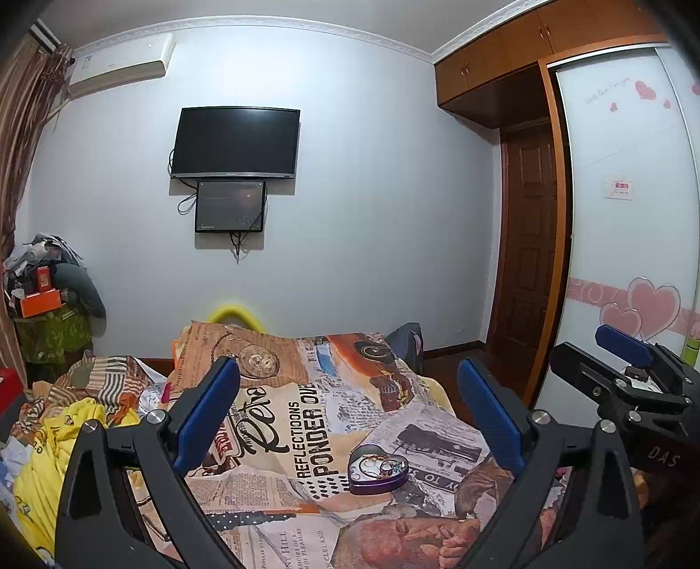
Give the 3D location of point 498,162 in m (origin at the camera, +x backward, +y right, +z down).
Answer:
(-2.008, 1.323, -1.084)

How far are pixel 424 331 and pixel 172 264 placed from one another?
1.829 m

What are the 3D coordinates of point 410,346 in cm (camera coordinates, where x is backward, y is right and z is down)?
(-169.2, 39.0, 39.7)

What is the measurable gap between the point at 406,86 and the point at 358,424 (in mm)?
2154

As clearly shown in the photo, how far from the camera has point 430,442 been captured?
45.1 cm

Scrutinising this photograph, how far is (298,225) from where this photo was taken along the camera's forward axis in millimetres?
1588

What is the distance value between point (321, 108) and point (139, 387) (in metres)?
1.796

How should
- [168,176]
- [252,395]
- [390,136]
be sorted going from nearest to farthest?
[252,395]
[168,176]
[390,136]

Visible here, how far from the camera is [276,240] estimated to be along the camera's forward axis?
155.6 centimetres

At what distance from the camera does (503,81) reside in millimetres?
1146

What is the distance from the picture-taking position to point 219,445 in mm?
389

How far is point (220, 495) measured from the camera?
0.265 metres

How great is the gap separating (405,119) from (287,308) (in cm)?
154.9

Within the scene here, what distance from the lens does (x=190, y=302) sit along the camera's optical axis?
1.432m

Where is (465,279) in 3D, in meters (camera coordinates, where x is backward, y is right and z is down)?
(-2.123, 0.952, -0.038)

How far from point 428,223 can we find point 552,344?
119.8cm

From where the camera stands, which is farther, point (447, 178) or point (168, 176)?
point (447, 178)

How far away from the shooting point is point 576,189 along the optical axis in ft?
2.964

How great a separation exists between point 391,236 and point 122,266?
176.7 centimetres

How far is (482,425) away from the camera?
8.6 cm

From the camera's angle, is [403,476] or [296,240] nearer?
[403,476]

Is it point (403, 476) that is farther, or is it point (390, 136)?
point (390, 136)

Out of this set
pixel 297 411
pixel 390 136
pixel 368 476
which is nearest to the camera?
pixel 368 476
